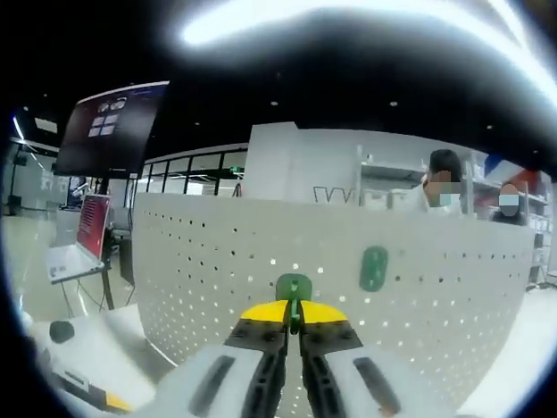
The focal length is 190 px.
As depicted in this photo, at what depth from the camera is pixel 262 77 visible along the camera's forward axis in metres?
2.060

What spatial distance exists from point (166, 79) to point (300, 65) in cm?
205.2

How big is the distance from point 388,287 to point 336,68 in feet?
7.872

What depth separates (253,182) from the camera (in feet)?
9.894

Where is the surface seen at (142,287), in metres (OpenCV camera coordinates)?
(-0.294, 0.164, 0.300)

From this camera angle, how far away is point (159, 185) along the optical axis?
4.689m

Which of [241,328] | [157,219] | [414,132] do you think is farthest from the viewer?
[414,132]

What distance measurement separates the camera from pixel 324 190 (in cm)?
267.1

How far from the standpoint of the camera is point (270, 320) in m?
0.077

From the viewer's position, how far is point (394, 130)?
7.851 ft

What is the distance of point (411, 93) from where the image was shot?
63.28 inches

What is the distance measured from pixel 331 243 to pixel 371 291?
64 millimetres

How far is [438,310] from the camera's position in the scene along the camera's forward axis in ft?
0.396

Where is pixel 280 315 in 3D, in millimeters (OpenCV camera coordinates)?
(0, 52, 82)

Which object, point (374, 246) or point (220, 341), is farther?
point (220, 341)

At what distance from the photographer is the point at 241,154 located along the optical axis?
3.715m

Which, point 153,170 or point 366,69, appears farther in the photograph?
point 153,170

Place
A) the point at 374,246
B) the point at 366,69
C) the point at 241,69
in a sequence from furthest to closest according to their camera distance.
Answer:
the point at 241,69 → the point at 366,69 → the point at 374,246

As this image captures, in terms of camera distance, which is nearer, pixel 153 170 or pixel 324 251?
pixel 324 251

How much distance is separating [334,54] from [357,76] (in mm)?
406

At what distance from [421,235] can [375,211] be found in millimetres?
54

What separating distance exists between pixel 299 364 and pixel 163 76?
3.397m

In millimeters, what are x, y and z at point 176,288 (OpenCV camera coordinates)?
(-166, 125, 251)
